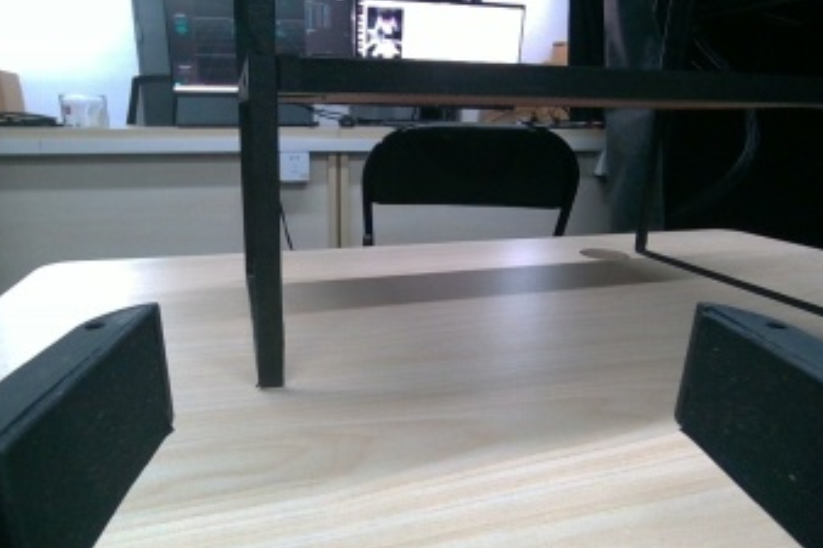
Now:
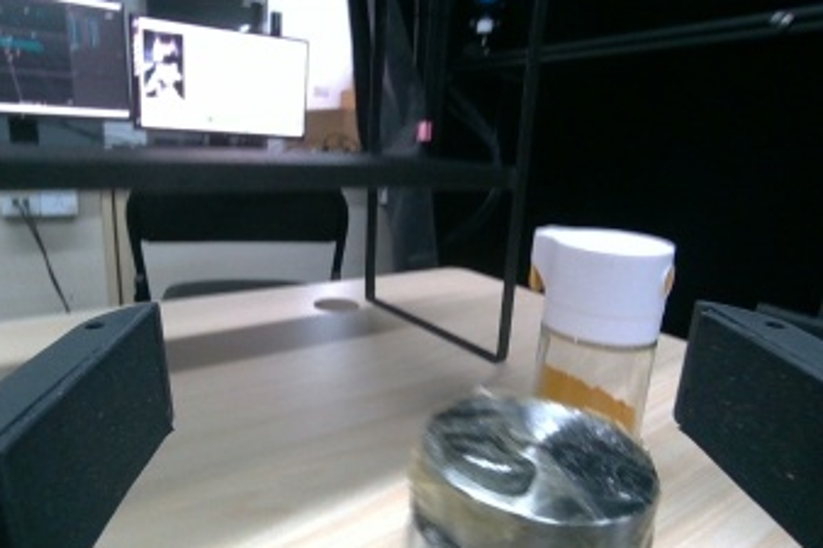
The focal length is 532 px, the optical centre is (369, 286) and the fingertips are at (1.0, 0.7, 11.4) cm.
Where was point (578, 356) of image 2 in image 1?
out of view
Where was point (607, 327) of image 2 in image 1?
out of view
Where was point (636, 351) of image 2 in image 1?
out of view
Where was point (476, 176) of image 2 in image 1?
[809, 91]
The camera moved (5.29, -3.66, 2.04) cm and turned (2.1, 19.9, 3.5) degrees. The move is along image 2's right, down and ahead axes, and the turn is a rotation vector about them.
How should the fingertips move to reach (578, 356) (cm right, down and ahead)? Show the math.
Same point in image 1: out of view, so can't triangulate
Depth by eye ~ 23.3 cm
Right of the camera = (x - centre x) * depth / focal length = (578 - 369) * 23.3 / 532 = 9.2 cm
Down from the camera = (y - centre y) * depth / focal length = (356 - 286) * 23.3 / 532 = 3.1 cm
From the fingertips = (right, down, depth) - fingertips = (9.2, 3.1, 23.3) - (1.0, 0.7, 11.4) = (8.2, 2.4, 11.9) cm
Is that point where the fingertips would close? no
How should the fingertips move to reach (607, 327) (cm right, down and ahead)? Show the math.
Same point in image 1: out of view, so can't triangulate
Depth by eye ~ 22.3 cm
Right of the camera = (x - centre x) * depth / focal length = (607 - 369) * 22.3 / 532 = 10.0 cm
Down from the camera = (y - centre y) * depth / focal length = (327 - 286) * 22.3 / 532 = 1.7 cm
From the fingertips = (right, down, depth) - fingertips = (10.0, 1.7, 22.3) - (1.0, 0.7, 11.4) = (9.0, 1.0, 10.9) cm
Is that point where the fingertips would close? no
